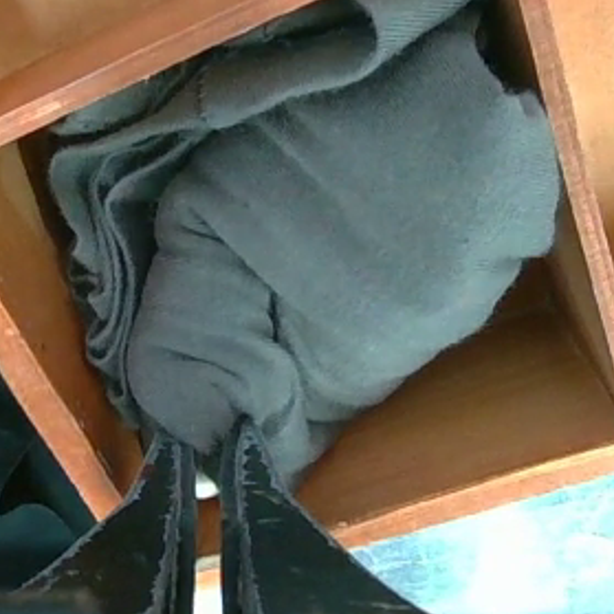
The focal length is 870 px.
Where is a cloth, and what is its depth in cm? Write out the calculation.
Location: (278, 271)
Edges: (87, 340), (548, 127)
Size in the image = √((548 - 87)² + (340 - 127)²) = 508 px
True size ≈ 7.9 cm
Depth = focal length · true size / size in the image = 870 · 7.9 / 508 = 13.5 cm
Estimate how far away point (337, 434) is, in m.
0.155
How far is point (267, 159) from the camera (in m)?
0.125
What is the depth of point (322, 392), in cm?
14.0
